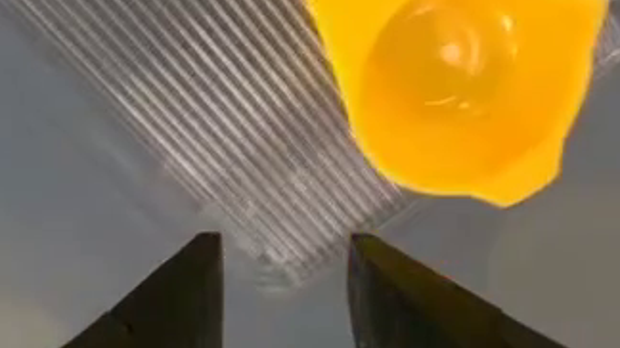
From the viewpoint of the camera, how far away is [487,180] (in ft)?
0.443

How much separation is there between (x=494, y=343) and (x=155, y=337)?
0.036 m

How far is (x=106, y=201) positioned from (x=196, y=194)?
27 millimetres

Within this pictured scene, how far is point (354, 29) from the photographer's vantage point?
129 millimetres

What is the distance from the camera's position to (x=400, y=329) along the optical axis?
0.082m

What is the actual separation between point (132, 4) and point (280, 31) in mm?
39

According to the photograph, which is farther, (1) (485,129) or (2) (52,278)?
(2) (52,278)

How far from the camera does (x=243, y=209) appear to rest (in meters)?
0.190

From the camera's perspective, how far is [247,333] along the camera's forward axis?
21.4cm

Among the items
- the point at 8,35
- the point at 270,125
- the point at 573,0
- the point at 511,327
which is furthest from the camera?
the point at 270,125

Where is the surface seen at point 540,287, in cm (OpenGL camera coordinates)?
(7.9, -4.0, -22.9)

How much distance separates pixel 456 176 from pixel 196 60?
0.075 meters

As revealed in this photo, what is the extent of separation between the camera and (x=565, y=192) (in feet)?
0.696

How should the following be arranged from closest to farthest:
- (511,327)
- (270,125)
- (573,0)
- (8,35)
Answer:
(511,327) < (573,0) < (8,35) < (270,125)

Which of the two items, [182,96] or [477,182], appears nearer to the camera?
[477,182]

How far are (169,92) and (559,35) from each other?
96 millimetres

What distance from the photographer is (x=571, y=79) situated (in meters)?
0.133

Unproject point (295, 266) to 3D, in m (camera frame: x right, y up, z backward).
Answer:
(-0.005, -0.030, -0.204)

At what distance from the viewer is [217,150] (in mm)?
178

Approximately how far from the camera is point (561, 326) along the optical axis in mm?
241

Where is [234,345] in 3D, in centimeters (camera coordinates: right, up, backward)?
(-2.7, -5.9, -21.5)

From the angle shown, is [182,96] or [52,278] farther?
[52,278]

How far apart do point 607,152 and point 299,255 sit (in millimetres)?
103
